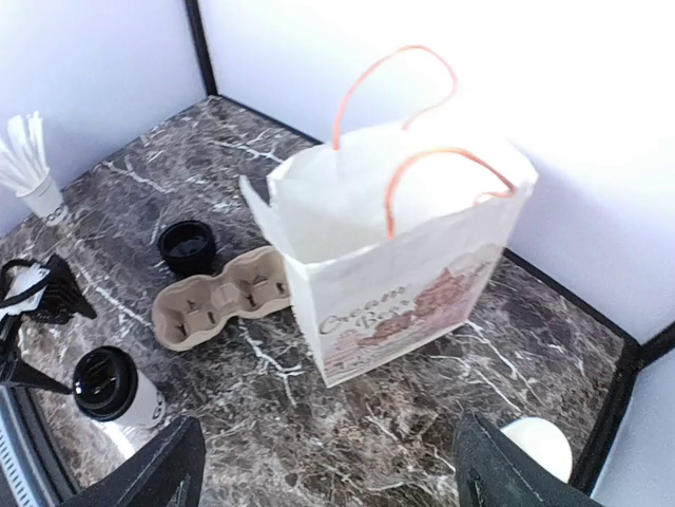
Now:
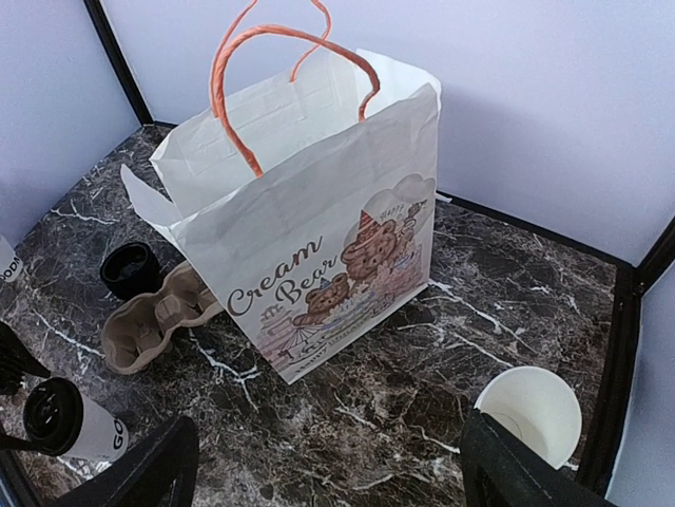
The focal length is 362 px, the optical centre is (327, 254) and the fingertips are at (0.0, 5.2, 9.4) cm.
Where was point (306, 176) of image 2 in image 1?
[420, 240]
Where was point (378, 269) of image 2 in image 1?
[435, 310]
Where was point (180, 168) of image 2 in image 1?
[293, 187]
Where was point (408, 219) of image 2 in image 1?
[473, 274]
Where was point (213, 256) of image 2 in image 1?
[330, 290]
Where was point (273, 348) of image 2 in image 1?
[334, 359]
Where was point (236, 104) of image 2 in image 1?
[354, 141]
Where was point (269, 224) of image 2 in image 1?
[379, 271]
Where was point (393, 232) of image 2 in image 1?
[459, 284]
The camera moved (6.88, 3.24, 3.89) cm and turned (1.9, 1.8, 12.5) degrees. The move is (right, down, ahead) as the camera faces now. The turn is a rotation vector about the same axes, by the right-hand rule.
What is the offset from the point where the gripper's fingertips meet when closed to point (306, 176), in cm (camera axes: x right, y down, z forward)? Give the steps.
Match in image 1: (420, 240)
Lens distortion: small
Without the rotation = (420, 240) rotated by (-1.9, -1.8, -12.5) degrees = (404, 234)
Shift in x = 404 − 306 = 98 px
Pixels from centre = 404 − 327 = 77 px
Depth = (focal length × move right − pixels from centre × move ahead) / shift = (362 × 6.88 − 77 × 3.89) / 98 = (2490.56 − 299.53) / 98 = 2191.03 / 98 = 22.4 cm
Right of the camera = (x − centre x) × depth / focal length = (306 − 327) × 22.4 / 362 = -1.3 cm
Down from the camera = (y − centre y) × depth / focal length = (176 − 254) × 22.4 / 362 = -4.8 cm
Offset = (right, down, depth) − fingertips = (-1.3, -4.8, 22.4) − (0.0, 5.2, 9.4) = (-1.3, -10.0, 13.0) cm
Between the fingers? no
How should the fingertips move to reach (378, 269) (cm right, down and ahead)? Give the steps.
Match in image 1: (435, 310)
Lens distortion: too large to triangulate
Depth ≈ 33.5 cm
Right of the camera = (x − centre x) × depth / focal length = (378 − 327) × 33.5 / 362 = 4.7 cm
Down from the camera = (y − centre y) × depth / focal length = (269 − 254) × 33.5 / 362 = 1.4 cm
Offset = (right, down, depth) − fingertips = (4.7, 1.4, 33.5) − (0.0, 5.2, 9.4) = (4.7, -3.8, 24.1) cm
Between the fingers? no
